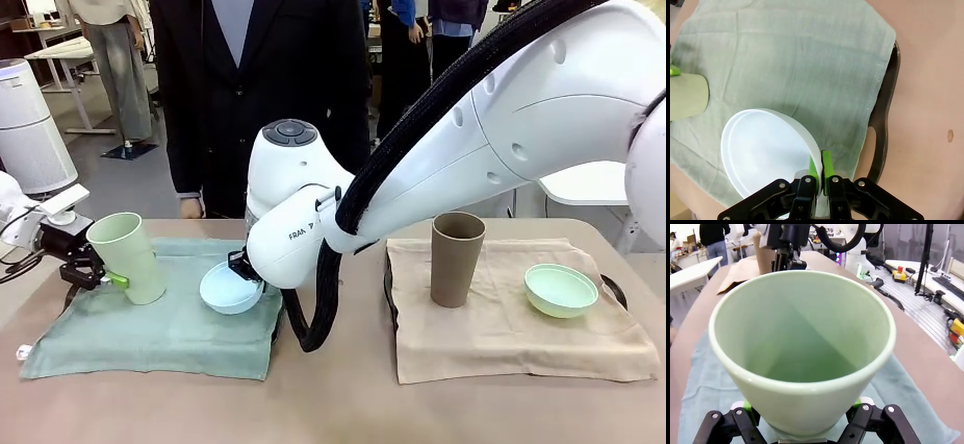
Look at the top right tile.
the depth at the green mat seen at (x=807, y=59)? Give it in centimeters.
About 19.1 cm from the camera.
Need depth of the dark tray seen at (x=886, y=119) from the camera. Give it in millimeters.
Maybe 153 mm.
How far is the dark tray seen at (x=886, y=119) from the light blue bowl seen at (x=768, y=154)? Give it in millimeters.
Estimated: 125 mm.
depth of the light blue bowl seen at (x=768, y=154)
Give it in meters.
Around 0.169 m.
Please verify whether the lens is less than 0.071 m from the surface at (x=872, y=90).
no
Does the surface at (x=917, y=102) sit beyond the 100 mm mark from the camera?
yes
